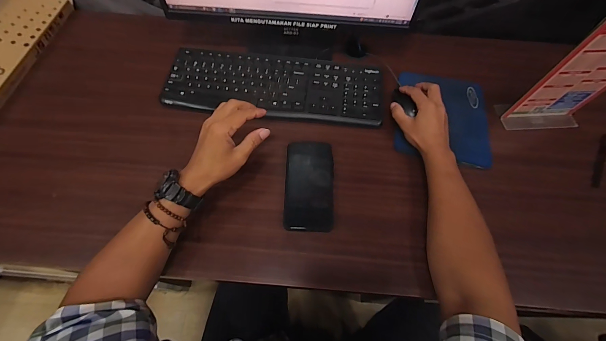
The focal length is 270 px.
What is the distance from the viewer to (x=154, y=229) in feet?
1.164

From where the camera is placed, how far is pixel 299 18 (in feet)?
1.751

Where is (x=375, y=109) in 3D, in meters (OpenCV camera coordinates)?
(0.141, -0.120, 0.523)

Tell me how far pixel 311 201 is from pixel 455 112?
379 millimetres

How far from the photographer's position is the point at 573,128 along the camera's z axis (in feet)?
1.786

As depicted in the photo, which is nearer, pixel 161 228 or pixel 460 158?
pixel 161 228

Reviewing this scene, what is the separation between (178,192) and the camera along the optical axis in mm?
364

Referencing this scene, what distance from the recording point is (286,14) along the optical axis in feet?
1.735

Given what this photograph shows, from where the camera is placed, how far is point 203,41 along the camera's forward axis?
66.7 centimetres

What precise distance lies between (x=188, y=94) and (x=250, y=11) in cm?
20.6

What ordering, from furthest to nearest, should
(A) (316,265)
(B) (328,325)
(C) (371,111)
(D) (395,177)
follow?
(B) (328,325) > (C) (371,111) > (D) (395,177) > (A) (316,265)

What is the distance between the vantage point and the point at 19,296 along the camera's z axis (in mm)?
1071

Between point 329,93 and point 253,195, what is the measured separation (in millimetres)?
253

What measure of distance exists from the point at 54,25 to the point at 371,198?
823 mm

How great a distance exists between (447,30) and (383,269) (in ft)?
2.015

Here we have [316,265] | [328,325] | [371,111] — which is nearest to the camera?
[316,265]

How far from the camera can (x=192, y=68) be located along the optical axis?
21.94 inches

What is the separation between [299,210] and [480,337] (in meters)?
0.273

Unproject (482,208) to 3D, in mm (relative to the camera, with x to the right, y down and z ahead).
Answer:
(367, 78, 547)

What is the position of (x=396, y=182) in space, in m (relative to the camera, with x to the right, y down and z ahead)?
(0.163, 0.020, 0.467)

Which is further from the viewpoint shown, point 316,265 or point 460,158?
point 460,158

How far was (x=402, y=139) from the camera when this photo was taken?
0.505 metres
